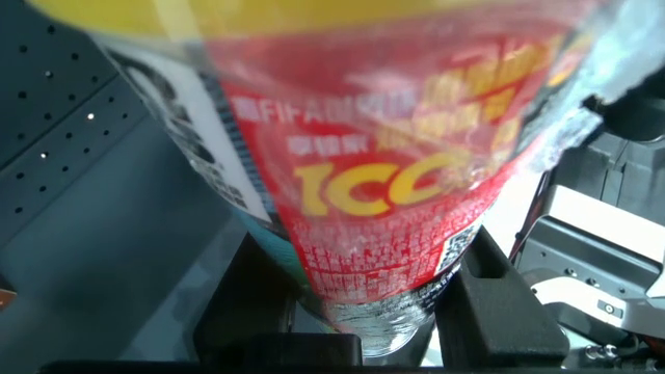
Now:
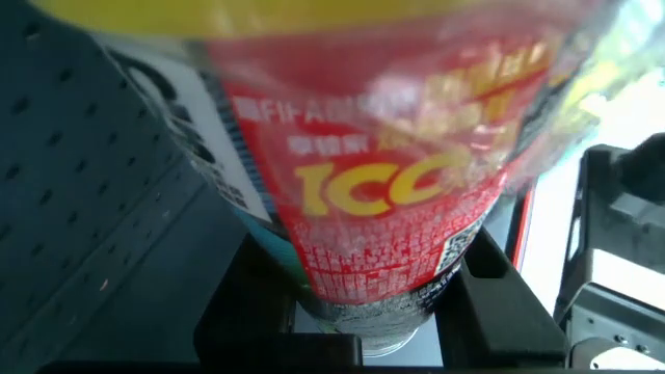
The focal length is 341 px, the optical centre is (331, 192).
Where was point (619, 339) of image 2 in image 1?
[569, 272]
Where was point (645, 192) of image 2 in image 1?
[626, 131]
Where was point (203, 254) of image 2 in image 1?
[154, 150]
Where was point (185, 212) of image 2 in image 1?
[146, 119]
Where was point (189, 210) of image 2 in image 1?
[149, 117]
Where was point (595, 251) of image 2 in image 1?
[559, 188]
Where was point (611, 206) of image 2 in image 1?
[588, 146]
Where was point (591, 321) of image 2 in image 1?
[544, 256]
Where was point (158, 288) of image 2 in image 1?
[115, 174]
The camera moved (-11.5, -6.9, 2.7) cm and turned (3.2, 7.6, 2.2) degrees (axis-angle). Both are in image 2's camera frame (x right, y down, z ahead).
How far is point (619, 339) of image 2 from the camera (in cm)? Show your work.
Match in image 1: (569, 272)
Lens distortion: small
Without the rotation = (569, 272) rotated by (-3.2, -7.6, -2.2) degrees = (513, 277)
Shift in x = 513 - 619 = -106 px
Pixels from centre = 513 - 331 = 182 px
Depth = (focal length · move right - pixels from centre · move ahead) / shift = (341 · (-11.5) - 182 · 2.7) / (-106) = (-3921.5 - 491.4) / (-106) = -4412.9 / (-106) = 41.6 cm
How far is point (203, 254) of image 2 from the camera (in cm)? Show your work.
Match in image 1: (154, 150)
Lens distortion: small
Without the rotation = (154, 150) rotated by (-3.2, -7.6, -2.2) degrees = (92, 175)
Shift in x = 92 - 203 = -111 px
Pixels from centre = 92 - 331 = -239 px
Depth = (focal length · move right - pixels from centre · move ahead) / shift = (341 · (-11.5) - (-239) · 2.7) / (-111) = (-3921.5 - (-645.3)) / (-111) = -3276.2 / (-111) = 29.5 cm
